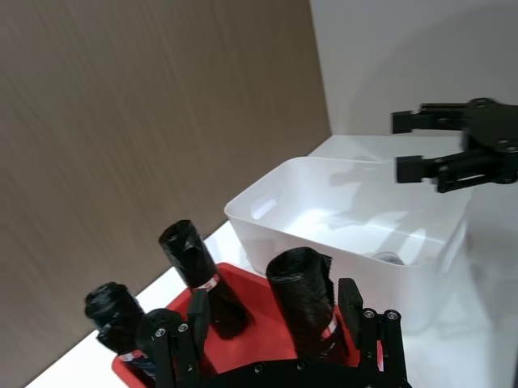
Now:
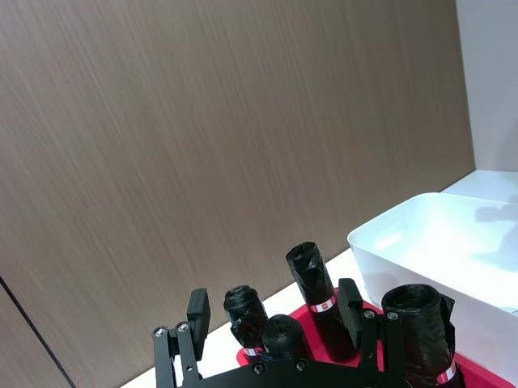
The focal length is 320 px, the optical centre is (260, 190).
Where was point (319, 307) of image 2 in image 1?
[202, 288]
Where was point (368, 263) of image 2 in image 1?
[248, 233]
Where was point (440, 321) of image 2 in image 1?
[321, 280]
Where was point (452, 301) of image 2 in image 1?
[330, 258]
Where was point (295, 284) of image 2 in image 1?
[173, 268]
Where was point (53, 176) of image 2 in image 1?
out of view
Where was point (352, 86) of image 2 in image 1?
[216, 49]
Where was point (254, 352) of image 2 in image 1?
[133, 356]
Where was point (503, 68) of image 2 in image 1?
[347, 41]
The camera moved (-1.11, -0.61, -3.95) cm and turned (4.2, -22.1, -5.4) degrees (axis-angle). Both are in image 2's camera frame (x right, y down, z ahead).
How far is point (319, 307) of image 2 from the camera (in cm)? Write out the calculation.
Same point in image 1: (202, 288)
Lens distortion: small
With the camera's turn undone = (202, 288) rotated by (-4.2, 22.1, 5.4) degrees = (317, 314)
Shift in y = 314 − 307 = 7 px, too small to triangulate
Depth by eye ≈ 39.7 cm
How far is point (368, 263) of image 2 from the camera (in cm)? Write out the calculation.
Same point in image 1: (248, 233)
Lens distortion: small
With the camera's turn undone = (248, 233) rotated by (-4.2, 22.1, 5.4) degrees = (371, 266)
Shift in x = 371 − 368 = 3 px, too small to triangulate
Depth by eye ≈ 45.7 cm
